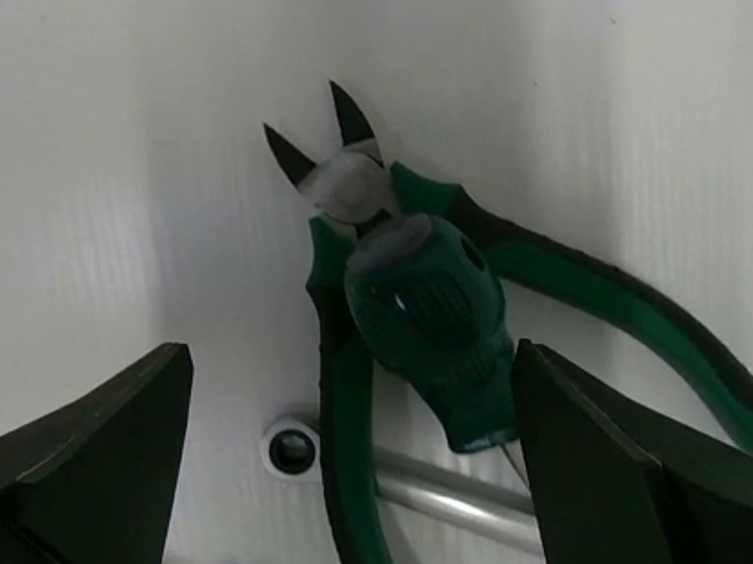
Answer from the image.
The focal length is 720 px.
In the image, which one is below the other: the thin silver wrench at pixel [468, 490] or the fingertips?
the thin silver wrench at pixel [468, 490]
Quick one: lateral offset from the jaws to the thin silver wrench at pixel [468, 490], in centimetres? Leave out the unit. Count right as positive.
+3.2
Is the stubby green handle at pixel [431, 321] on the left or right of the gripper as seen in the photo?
right
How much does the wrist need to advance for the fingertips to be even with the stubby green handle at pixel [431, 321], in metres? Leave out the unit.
0.009
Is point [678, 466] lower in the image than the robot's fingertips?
yes
